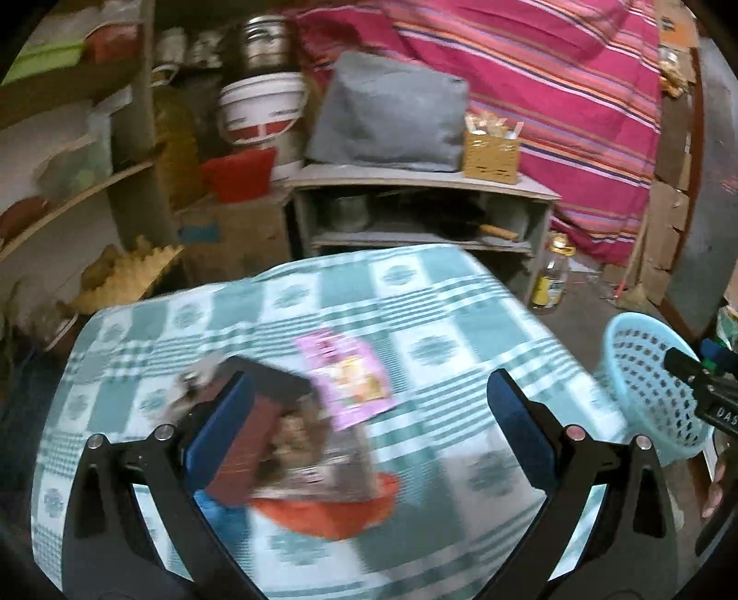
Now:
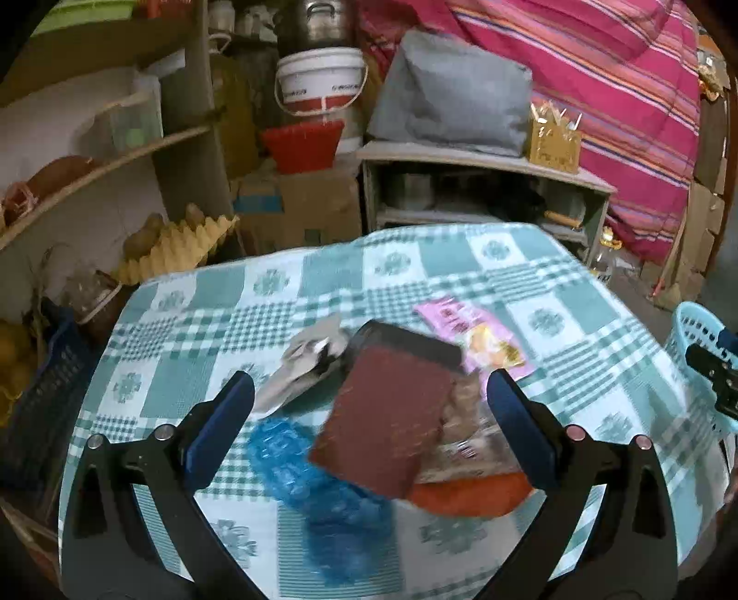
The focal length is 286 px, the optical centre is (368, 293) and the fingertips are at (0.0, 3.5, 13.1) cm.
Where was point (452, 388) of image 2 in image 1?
[278, 419]
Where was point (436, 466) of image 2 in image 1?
[273, 485]
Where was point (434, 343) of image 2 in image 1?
[283, 376]
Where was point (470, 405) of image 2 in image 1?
[301, 435]
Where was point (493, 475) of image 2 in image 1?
[335, 501]
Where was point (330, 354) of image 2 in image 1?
[195, 385]
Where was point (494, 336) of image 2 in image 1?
[362, 368]
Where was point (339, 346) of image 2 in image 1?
[207, 378]
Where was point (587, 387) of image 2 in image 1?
[463, 421]
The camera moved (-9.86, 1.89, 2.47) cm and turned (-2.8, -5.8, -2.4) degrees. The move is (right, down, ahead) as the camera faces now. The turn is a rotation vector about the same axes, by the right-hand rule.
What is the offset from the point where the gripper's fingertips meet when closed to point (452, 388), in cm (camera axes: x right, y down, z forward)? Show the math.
Match in image 1: (278, 419)
Lens distortion: too large to triangulate
Depth by eye ≈ 15.8 cm
Right of the camera ≈ 4.9 cm
Down from the camera ≈ 5.6 cm
From the fingertips = (right, down, depth) - fingertips = (4.9, 5.6, 15.8) - (0.0, 3.5, 13.1) = (4.9, 2.1, 2.7) cm
Between the fingers? no
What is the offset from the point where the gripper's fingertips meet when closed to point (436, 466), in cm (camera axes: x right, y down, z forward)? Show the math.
Match in image 1: (273, 485)
Lens distortion: too large to triangulate
Depth by eye ≈ 15.1 cm
Right of the camera ≈ 4.2 cm
Down from the camera ≈ 10.7 cm
From the fingertips = (right, down, depth) - fingertips = (4.2, 10.7, 15.1) - (0.0, 3.5, 13.1) = (4.2, 7.2, 2.0) cm
Between the fingers? no
